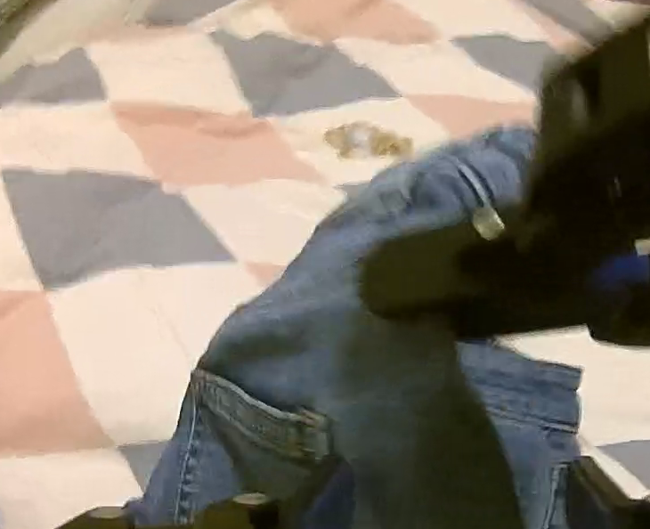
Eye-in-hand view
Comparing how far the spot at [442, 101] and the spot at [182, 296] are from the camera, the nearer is the spot at [182, 296].
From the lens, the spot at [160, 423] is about 35.3 cm away.
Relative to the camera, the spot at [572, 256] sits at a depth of 11.0 cm.
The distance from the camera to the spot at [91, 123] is 58.1 cm.
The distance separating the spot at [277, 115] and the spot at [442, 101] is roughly 15.3 cm.
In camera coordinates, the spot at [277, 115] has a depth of 60.1 cm.
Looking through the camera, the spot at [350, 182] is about 52.6 cm away.
